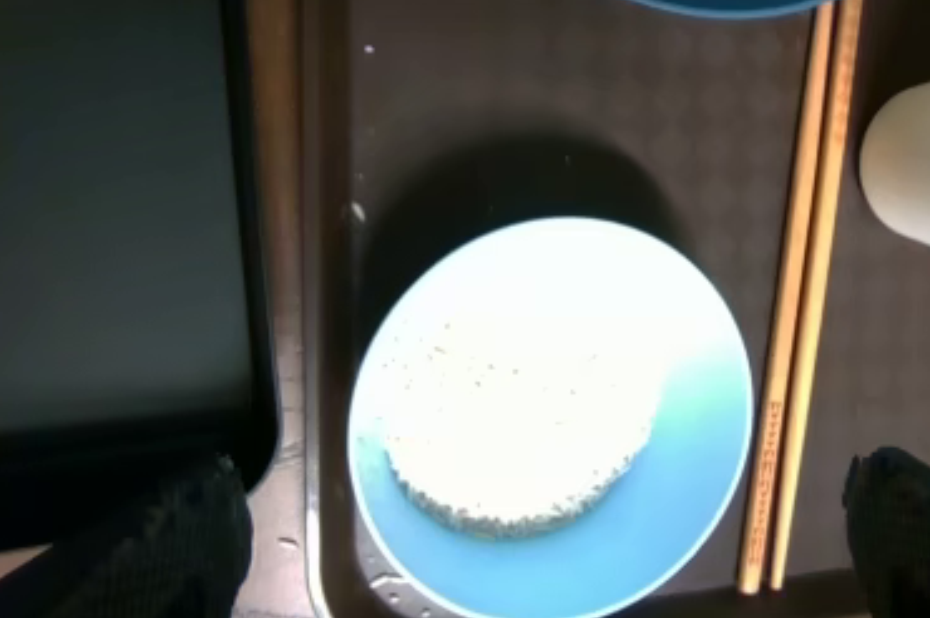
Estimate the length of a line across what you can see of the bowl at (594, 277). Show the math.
Physical size ≈ 12.2 cm
Opposite edges: (399, 572), (700, 272)
Apparent size = √((700 - 399)² + (572 - 272)²) = 425 px
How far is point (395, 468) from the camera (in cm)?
25.4
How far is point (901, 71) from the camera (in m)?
0.31
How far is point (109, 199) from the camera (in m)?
0.24
